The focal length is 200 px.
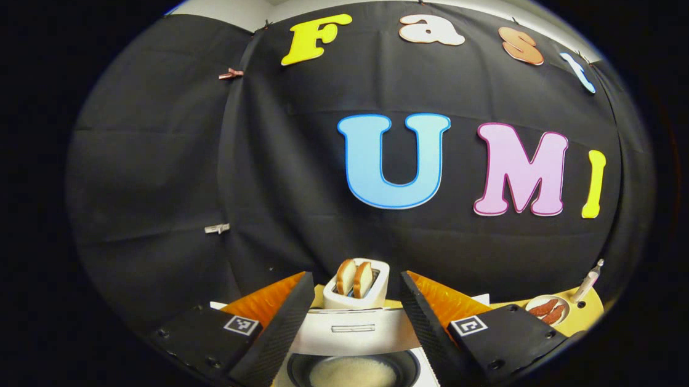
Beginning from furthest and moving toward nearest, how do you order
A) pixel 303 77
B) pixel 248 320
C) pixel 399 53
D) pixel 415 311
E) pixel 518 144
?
1. pixel 303 77
2. pixel 399 53
3. pixel 518 144
4. pixel 415 311
5. pixel 248 320

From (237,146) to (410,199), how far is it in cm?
66.9

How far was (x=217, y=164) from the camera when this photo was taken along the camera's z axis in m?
0.66

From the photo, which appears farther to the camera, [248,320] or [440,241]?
[440,241]

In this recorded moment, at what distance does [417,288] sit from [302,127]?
0.62 meters

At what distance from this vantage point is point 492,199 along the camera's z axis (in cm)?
44.3

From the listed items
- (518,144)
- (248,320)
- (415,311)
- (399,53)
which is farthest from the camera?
(399,53)

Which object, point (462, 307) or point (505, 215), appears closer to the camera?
point (462, 307)

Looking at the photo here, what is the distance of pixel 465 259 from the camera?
483 mm

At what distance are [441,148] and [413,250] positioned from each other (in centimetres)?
34.7

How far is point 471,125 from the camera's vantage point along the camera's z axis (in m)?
0.44

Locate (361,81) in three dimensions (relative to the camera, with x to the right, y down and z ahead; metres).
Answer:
(0.049, -0.405, 0.531)

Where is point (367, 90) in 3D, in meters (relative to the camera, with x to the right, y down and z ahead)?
(0.067, -0.362, 0.530)

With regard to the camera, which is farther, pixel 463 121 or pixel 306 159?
pixel 306 159

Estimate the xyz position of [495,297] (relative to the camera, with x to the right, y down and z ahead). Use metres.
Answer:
(0.524, 0.419, 0.438)

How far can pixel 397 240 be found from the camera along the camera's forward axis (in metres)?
0.55

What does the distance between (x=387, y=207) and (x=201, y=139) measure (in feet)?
2.38

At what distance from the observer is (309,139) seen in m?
0.61

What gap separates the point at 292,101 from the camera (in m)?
0.61

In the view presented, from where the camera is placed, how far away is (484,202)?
45.4 cm

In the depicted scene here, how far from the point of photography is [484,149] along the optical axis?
44.1cm

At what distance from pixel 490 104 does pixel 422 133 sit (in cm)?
25.8

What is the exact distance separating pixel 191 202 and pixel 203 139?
0.883 ft
